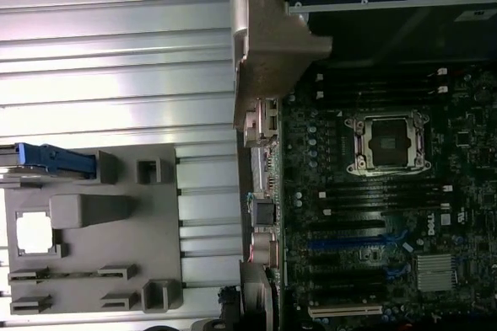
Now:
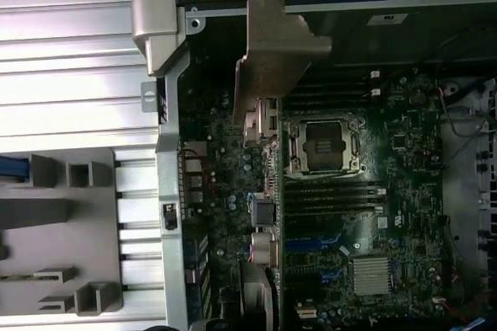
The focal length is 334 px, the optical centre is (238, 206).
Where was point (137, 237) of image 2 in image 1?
[198, 235]
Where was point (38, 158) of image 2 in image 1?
[104, 155]
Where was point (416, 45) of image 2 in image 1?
[492, 41]
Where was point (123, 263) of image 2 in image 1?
[183, 260]
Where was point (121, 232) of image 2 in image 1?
[182, 229]
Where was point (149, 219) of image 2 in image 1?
[211, 216]
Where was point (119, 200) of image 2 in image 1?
[179, 197]
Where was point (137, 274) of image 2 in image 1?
[197, 272]
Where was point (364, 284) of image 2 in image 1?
[428, 280]
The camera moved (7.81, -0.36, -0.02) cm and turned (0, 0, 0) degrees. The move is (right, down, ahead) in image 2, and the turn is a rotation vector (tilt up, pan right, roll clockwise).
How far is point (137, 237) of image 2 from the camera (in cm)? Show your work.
Same point in image 1: (198, 235)
Lens distortion: small
Without the rotation = (198, 235) rotated by (0, 0, 0) degrees = (198, 235)
Parallax in x = 198 - 137 = 61 px
Pixels from centre = 198 - 238 = -40 px
Depth = (focal length * move right - pixels from centre * move ahead) / parallax = (334 * 7.81 - (-40) * (-0.02)) / 61 = (2608.54 - 0.8) / 61 = 2607.74 / 61 = 42.7 cm
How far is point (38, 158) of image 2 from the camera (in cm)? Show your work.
Same point in image 1: (104, 155)
Lens distortion: small
Without the rotation = (104, 155) rotated by (0, 0, 0) degrees = (104, 155)
Parallax in x = 104 - 38 = 66 px
Pixels from centre = 104 - 238 = -134 px
Depth = (focal length * move right - pixels from centre * move ahead) / parallax = (334 * 7.81 - (-134) * (-0.02)) / 66 = (2608.54 - 2.68) / 66 = 2605.86 / 66 = 39.5 cm
